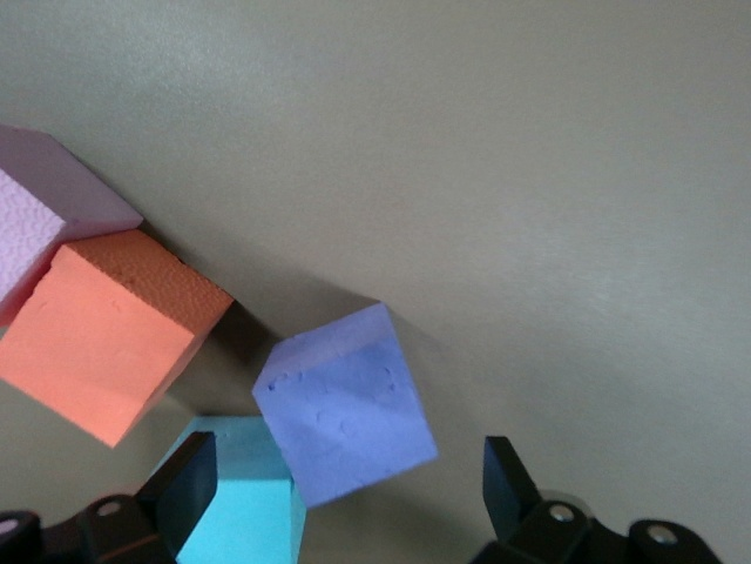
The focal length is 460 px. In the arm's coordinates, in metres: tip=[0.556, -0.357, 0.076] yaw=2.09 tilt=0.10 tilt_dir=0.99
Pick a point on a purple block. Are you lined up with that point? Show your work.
Purple block: at (346, 402)
Where the gripper would land: (351, 427)
Gap right in the image ~ -0.001 m
Gap up in the image ~ 0.011 m
Image right, in the arm's axes = (cos(yaw), sin(yaw)) = (cos(2.09), sin(2.09)) = (-0.496, 0.868)
Image up, in the arm's axes = (-sin(yaw), cos(yaw)) = (-0.868, -0.496)
Move = gap right * image right + gap up * image up = -0.001 * (-0.496, 0.868) + 0.011 * (-0.868, -0.496) = (-0.009, -0.006) m
Goal = tip + move = (0.556, -0.357) + (-0.009, -0.006) = (0.547, -0.363) m
Length of the move = sqrt((-0.009)**2 + (-0.006)**2) = 0.011 m
Lined up (within 0.02 m)? 0.011 < 0.02, so yes
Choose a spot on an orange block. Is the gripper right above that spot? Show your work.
Orange block: at (101, 347)
Where the gripper would land: (351, 427)
Gap right in the image ~ -0.097 m
Gap up in the image ~ 0.037 m
Image right, in the arm's axes = (cos(yaw), sin(yaw)) = (cos(2.09), sin(2.09)) = (-0.496, 0.868)
Image up, in the arm's axes = (-sin(yaw), cos(yaw)) = (-0.868, -0.496)
Move = gap right * image right + gap up * image up = -0.097 * (-0.496, 0.868) + 0.037 * (-0.868, -0.496) = (0.016, -0.103) m
Goal = tip + move = (0.556, -0.357) + (0.016, -0.103) = (0.572, -0.460) m
Length of the move = sqrt(0.016**2 + (-0.103)**2) = 0.104 m
Lined up (within 0.02 m)? 0.104 >= 0.02, so no
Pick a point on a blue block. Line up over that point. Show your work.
Blue block: at (234, 499)
Where the gripper would land: (351, 427)
Gap right in the image ~ -0.051 m
Gap up in the image ~ -0.033 m
Image right, in the arm's axes = (cos(yaw), sin(yaw)) = (cos(2.09), sin(2.09)) = (-0.496, 0.868)
Image up, in the arm's axes = (-sin(yaw), cos(yaw)) = (-0.868, -0.496)
Move = gap right * image right + gap up * image up = -0.051 * (-0.496, 0.868) + (-0.033) * (-0.868, -0.496) = (0.054, -0.028) m
Goal = tip + move = (0.556, -0.357) + (0.054, -0.028) = (0.610, -0.385) m
Length of the move = sqrt(0.054**2 + (-0.028)**2) = 0.061 m
Lined up already (within 0.02 m)? 0.061 >= 0.02, so no
